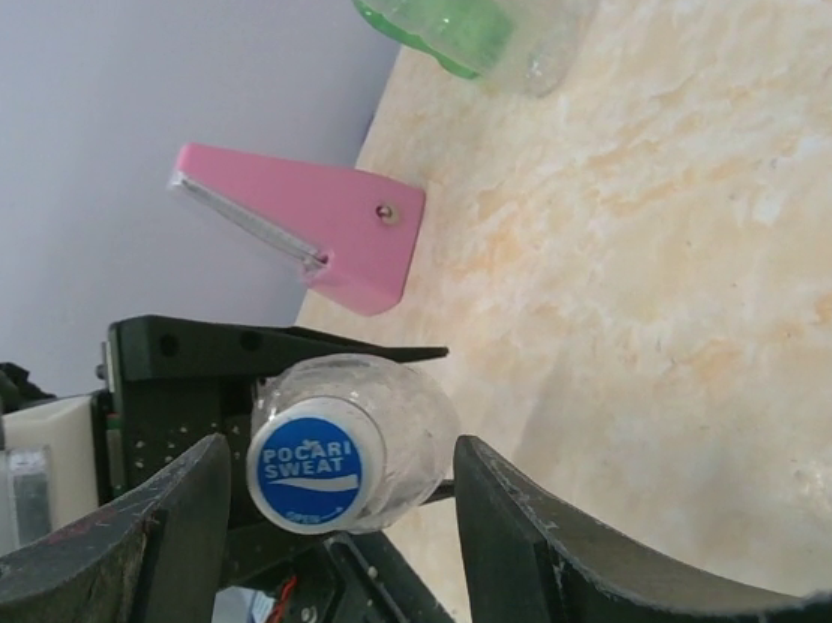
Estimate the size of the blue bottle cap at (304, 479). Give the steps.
Actual size ≈ 3.2 cm
Endpoints: (280, 527), (345, 402)
Size in pixels = √((345 − 280)² + (527 − 402)²) = 141 px
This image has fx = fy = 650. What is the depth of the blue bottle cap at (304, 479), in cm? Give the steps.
Distance from the camera = focal length × actual size ÷ size in pixels = 650 × 3.2 ÷ 141 = 14.8 cm
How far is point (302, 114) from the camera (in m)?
0.782
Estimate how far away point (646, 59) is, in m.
0.360
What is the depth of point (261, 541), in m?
0.231
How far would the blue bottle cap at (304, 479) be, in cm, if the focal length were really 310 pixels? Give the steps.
Distance from the camera = focal length × actual size ÷ size in pixels = 310 × 3.2 ÷ 141 = 7.0 cm
